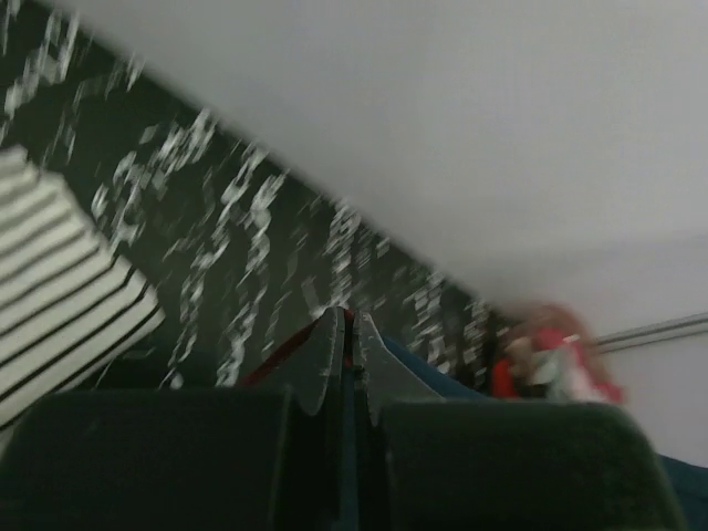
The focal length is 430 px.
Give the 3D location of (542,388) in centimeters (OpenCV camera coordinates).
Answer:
(31.2, 19.9, 71.6)

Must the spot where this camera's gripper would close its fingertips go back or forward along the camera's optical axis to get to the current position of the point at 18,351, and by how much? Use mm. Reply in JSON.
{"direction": "forward", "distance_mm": 193}

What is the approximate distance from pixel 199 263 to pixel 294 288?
0.437 ft

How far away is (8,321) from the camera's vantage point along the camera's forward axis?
342 millimetres

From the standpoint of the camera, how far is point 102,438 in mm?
32

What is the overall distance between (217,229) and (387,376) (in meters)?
0.48

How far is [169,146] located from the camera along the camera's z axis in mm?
529

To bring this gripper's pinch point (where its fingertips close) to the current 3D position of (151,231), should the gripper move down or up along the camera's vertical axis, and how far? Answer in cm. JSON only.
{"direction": "up", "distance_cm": 6.1}

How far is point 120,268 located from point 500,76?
1.467 ft

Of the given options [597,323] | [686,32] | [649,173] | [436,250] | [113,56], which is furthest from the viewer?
[597,323]

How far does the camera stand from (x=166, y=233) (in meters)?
0.48

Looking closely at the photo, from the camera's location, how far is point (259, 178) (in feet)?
2.01

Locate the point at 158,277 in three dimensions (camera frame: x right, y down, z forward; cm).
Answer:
(-21.0, 0.8, 45.8)

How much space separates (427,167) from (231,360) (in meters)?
0.35

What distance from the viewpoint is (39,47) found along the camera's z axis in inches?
17.97

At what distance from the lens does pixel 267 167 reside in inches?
24.10

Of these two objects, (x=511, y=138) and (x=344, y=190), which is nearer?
(x=511, y=138)

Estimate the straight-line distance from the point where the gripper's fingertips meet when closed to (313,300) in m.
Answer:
0.45

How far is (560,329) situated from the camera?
2.737 ft

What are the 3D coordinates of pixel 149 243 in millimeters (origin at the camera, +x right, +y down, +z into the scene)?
(-223, -28, 466)

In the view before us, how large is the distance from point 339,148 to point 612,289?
1.843ft

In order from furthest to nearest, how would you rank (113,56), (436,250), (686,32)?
(436,250) → (113,56) → (686,32)

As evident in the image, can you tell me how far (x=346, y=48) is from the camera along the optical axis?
45.7 cm

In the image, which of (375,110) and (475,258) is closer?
(375,110)

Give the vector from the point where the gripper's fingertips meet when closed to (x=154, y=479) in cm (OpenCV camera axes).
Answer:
(-1.3, -0.4, -11.8)

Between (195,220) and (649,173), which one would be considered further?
(649,173)

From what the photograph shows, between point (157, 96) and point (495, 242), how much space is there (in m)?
0.53
